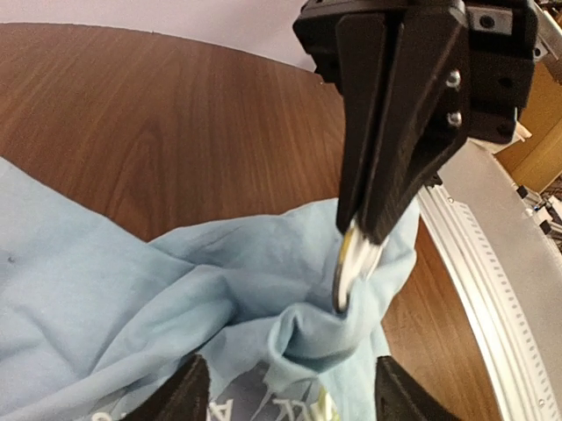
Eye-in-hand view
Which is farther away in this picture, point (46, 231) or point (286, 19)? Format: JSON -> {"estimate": "point (286, 19)"}
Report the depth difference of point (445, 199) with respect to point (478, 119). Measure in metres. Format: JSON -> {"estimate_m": 0.250}
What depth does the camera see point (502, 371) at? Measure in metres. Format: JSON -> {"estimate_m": 0.205}
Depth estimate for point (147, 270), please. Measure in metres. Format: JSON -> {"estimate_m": 0.139}
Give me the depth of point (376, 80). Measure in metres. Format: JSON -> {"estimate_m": 0.084}
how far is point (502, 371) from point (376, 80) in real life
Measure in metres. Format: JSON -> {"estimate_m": 0.285}
